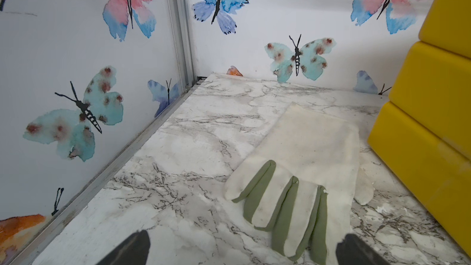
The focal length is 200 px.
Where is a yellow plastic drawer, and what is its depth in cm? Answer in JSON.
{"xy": [463, 98], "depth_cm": 18.3}
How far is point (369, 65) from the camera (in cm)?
43.9
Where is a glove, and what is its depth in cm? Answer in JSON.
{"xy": [295, 179], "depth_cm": 25.8}
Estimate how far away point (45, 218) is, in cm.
26.8
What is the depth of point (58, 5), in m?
0.254
